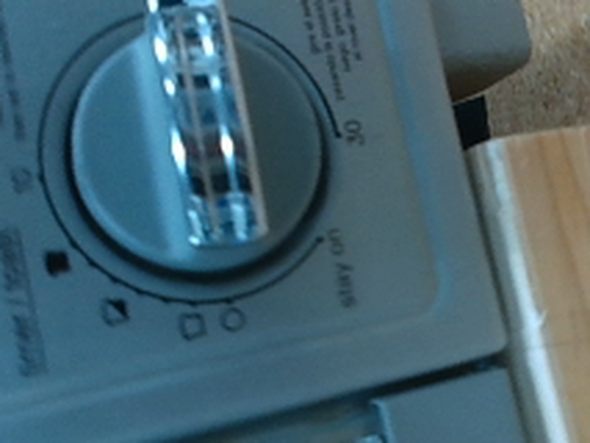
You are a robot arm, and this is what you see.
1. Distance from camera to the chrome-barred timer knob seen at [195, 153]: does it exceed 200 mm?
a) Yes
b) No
b
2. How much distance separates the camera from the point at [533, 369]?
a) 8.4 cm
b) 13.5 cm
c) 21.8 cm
b
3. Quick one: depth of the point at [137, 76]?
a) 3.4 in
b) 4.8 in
b
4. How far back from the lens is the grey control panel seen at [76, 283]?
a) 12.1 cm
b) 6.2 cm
a
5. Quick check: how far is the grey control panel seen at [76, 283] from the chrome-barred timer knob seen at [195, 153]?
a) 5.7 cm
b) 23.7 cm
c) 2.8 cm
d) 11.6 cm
c
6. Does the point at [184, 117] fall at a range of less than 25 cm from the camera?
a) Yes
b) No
a
